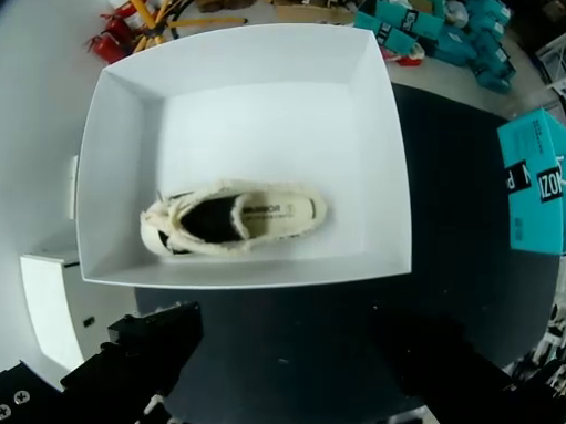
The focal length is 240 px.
Measured point to point, the white box at (246, 76) and the cream shoe at (235, 218) are 9 in apart.
The camera is separated from the white box at (246, 76) by 13 in.
Judging by eye, the cream shoe at (235, 218) is 10 in from the camera.
